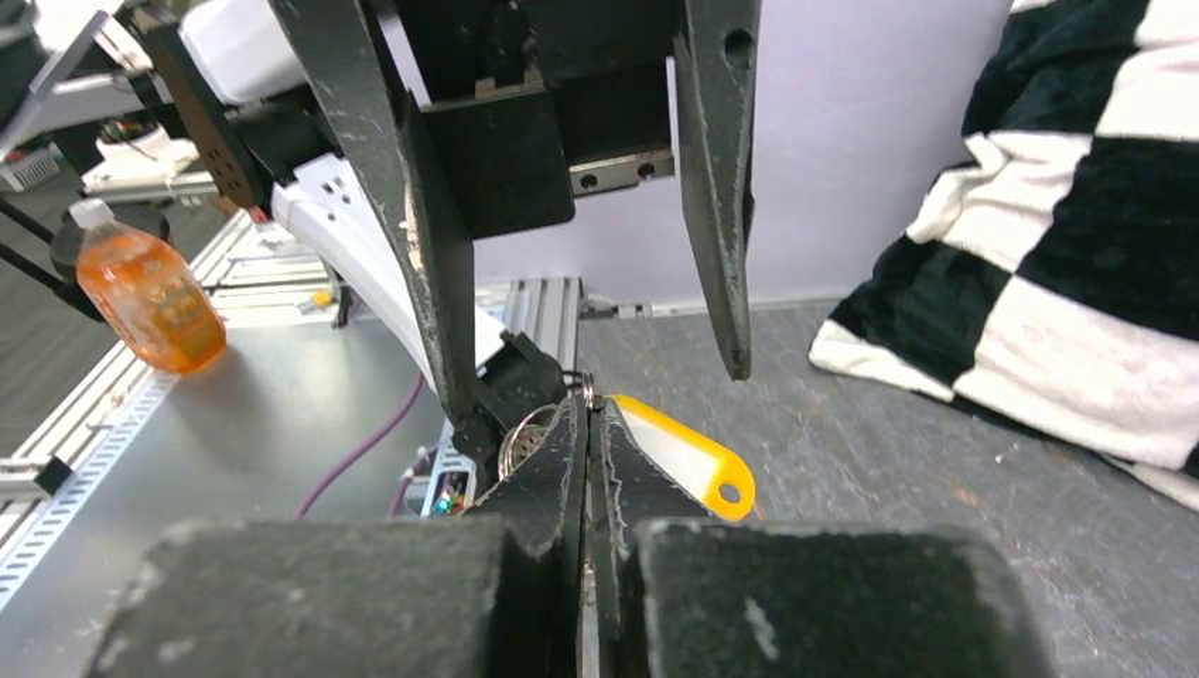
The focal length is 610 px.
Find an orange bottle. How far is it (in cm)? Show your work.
Location: (143, 290)
Endpoints: (102, 314), (179, 255)
Size in pixels = sqrt((179 - 102)**2 + (314 - 255)**2) = 97 px
Real size ~ 10.2 cm
Distance from the camera = focal length * real size / size in pixels = 610 * 10.2 / 97 = 64.1 cm
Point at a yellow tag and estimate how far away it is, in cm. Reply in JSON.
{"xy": [706, 466], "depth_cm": 15.2}
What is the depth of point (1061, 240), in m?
0.483
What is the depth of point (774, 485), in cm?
52.9
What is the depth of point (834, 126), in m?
0.654
